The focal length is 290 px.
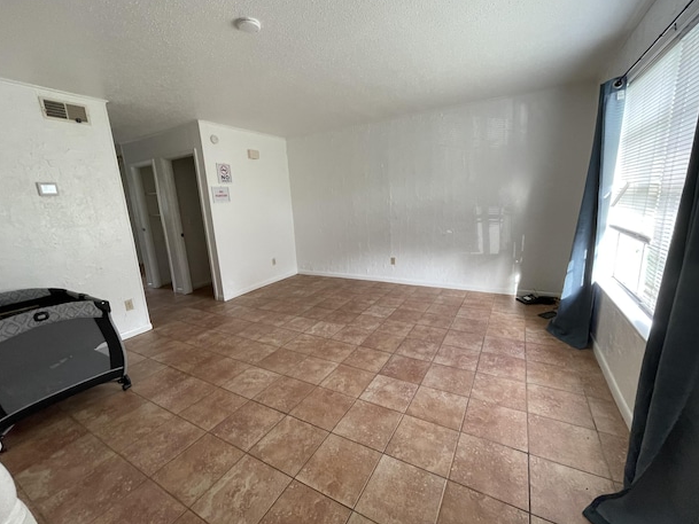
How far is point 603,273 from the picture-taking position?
2.46 meters

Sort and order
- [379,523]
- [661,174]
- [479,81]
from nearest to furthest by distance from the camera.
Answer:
[379,523] → [661,174] → [479,81]

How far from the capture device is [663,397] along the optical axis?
1040 mm

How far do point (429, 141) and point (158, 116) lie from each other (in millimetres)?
3296

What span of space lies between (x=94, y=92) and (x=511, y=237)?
180 inches

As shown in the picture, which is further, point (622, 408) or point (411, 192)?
point (411, 192)

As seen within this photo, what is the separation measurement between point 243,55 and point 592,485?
3.22m

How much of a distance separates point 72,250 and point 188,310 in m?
1.46

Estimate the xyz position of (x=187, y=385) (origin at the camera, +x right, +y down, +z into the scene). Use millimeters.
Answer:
(-1234, 946, 2257)

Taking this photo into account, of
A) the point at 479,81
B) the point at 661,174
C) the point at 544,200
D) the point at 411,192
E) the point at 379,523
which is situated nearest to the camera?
the point at 379,523

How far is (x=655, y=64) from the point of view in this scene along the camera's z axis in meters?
1.71

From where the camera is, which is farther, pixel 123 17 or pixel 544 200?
pixel 544 200

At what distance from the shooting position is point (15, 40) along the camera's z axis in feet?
5.81

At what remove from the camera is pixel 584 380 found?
6.82ft

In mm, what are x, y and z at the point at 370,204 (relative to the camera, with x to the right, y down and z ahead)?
(322, -890, 4559)

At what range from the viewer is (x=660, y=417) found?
3.44ft

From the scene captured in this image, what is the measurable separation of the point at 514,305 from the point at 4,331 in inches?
169

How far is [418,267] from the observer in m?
4.39

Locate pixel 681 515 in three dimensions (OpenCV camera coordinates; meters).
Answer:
(1.10, 0.84, 0.97)

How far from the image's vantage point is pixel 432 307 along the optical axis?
353 centimetres

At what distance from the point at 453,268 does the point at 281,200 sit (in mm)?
3009

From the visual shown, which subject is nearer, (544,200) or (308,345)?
(308,345)

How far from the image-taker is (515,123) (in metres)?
3.42
